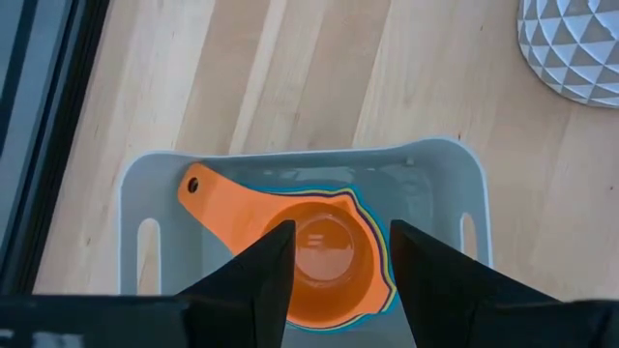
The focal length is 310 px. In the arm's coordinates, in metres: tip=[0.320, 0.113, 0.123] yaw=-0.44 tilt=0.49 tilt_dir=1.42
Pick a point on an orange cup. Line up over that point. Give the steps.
Orange cup: at (319, 253)
Going straight down, the gripper lands at: (348, 225)
Error right in the picture ≈ -0.016 m
Error up in the picture ≈ -0.015 m
Picture right, in the arm's axes = (cos(yaw), sin(yaw)) = (cos(-0.44), sin(-0.44)) = (0.905, -0.426)
Picture up, in the arm's axes = (-sin(yaw), cos(yaw)) = (0.426, 0.905)
Move = error right × picture right + error up × picture up = -0.016 × (0.905, -0.426) + (-0.015) × (0.426, 0.905) = (-0.021, -0.007) m
Target = tip + move = (0.320, 0.113) + (-0.021, -0.007) = (0.299, 0.106) m
Distance to move = √((-0.021)² + (-0.007)²) = 0.022 m
Lined up before the move (within 0.02 m)? 0.022 ≥ 0.02, so no
